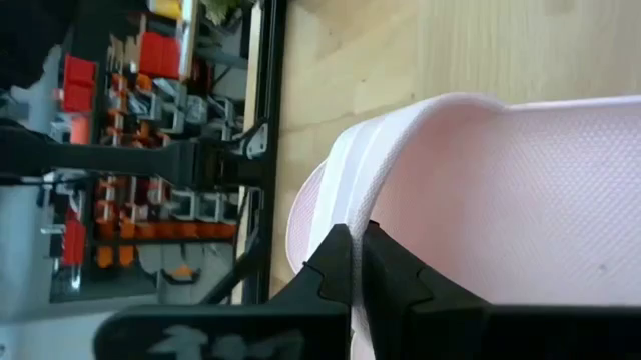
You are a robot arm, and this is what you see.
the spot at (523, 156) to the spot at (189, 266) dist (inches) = 104.9
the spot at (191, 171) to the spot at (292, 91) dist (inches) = 8.1
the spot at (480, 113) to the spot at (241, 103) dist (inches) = 86.7
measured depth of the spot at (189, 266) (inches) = 97.4
